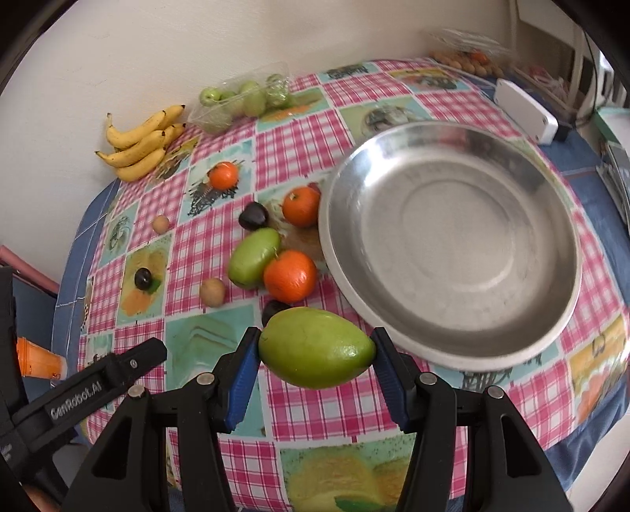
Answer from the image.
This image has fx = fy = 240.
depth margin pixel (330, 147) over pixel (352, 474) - 5.3 inches
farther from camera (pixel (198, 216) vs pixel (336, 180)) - pixel (198, 216)
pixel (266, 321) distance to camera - 6.9 inches
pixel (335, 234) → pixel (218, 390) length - 5.3 inches
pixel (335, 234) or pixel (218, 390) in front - pixel (218, 390)
